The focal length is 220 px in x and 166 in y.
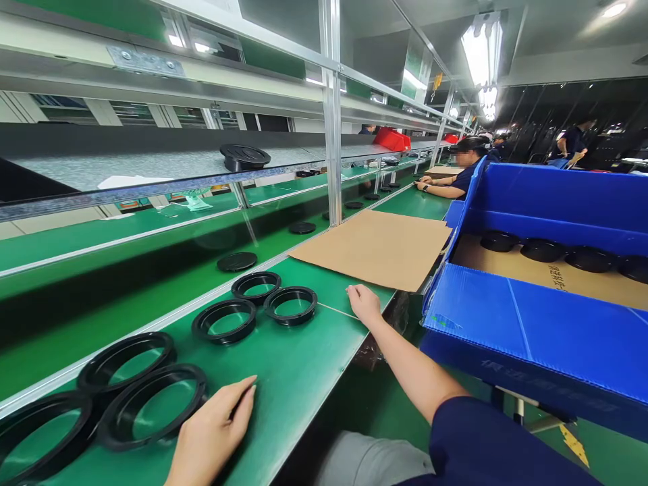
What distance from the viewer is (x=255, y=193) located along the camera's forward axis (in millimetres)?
3238

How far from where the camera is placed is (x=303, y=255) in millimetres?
1312

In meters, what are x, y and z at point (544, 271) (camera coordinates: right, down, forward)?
(0.659, 0.112, 0.565)

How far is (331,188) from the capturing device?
88.0 cm

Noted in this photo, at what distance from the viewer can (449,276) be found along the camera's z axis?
37.1cm

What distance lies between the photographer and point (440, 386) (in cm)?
33.3

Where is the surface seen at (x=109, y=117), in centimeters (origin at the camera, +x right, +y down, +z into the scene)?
(-182.8, -144.9, 210.5)

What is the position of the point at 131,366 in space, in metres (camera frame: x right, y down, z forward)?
(-0.367, 0.316, 0.473)

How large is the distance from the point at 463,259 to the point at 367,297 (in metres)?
0.389

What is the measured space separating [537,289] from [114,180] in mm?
790

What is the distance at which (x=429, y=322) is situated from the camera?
26.1 centimetres

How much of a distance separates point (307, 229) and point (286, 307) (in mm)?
509

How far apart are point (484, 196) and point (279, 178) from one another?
375.2 cm

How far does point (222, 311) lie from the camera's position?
0.555m

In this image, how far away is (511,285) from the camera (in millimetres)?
339

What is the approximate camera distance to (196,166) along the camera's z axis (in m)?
0.576
